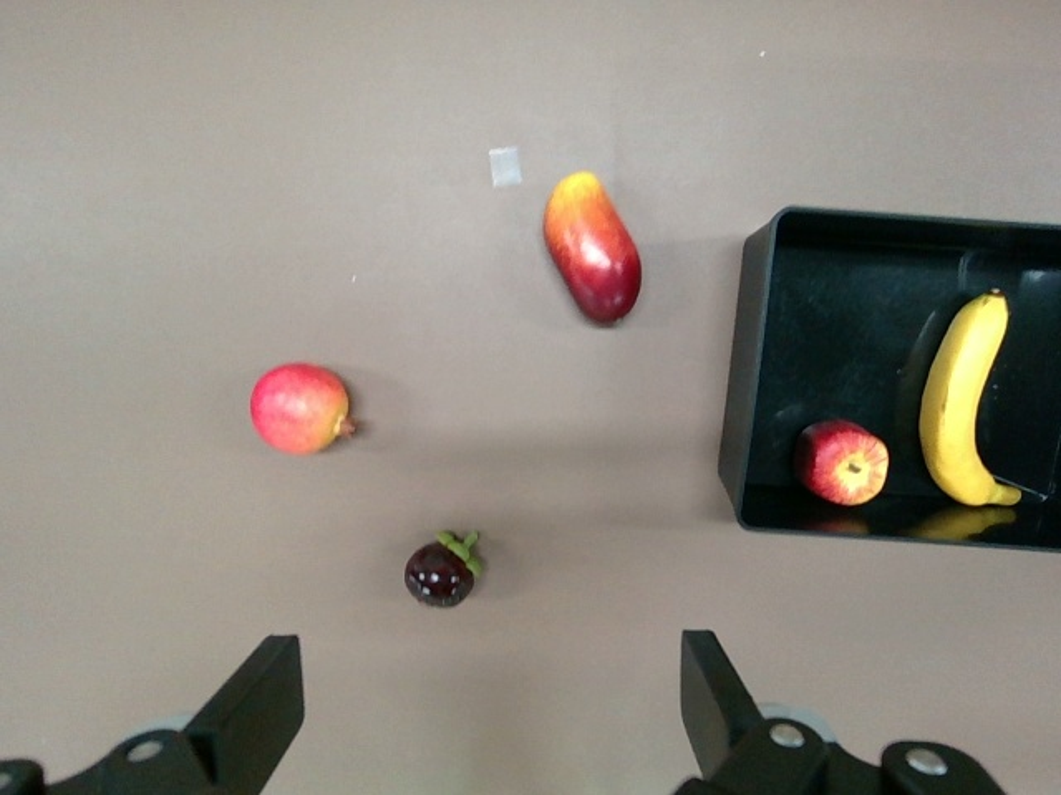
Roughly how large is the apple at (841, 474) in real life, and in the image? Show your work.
Actual span ≈ 7.0 cm
Edges: (841, 419), (841, 504)
Apparent span = 504 - 419 = 85 px
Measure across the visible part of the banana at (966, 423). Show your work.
Actual span ≈ 16.8 cm
Edges: (959, 312), (972, 506)
Apparent span = √((972 - 959)² + (506 - 312)²) = 194 px
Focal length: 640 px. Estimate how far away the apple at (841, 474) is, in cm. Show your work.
Depth = focal length · actual span / apparent span = 640 · 7.0 / 85 = 52.7 cm
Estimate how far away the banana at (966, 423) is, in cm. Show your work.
Depth = focal length · actual span / apparent span = 640 · 16.8 / 194 = 55.4 cm
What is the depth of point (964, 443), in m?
0.535
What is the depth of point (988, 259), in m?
0.541
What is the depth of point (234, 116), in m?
0.539
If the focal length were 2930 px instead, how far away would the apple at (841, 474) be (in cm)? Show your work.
Depth = focal length · actual span / apparent span = 2930 · 7.0 / 85 = 241.3 cm
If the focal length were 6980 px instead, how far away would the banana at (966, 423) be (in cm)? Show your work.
Depth = focal length · actual span / apparent span = 6980 · 16.8 / 194 = 604.5 cm
